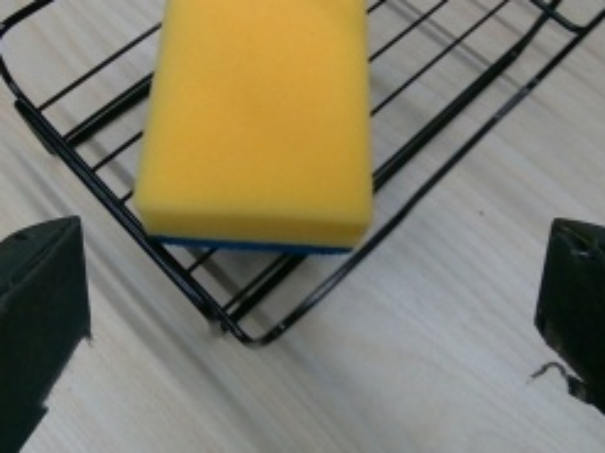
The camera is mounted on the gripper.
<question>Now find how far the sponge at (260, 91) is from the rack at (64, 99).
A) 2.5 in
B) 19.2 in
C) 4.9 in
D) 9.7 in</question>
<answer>C</answer>
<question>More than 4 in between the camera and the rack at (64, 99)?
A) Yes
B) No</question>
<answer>A</answer>
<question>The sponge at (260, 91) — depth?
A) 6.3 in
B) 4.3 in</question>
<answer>A</answer>
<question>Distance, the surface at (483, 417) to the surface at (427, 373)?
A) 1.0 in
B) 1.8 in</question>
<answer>A</answer>
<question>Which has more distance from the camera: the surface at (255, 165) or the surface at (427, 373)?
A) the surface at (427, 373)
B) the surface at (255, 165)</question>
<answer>A</answer>
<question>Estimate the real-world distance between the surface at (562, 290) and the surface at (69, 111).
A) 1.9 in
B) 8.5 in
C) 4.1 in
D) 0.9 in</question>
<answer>B</answer>
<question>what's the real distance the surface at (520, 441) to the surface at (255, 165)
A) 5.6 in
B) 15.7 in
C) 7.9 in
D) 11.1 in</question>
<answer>A</answer>
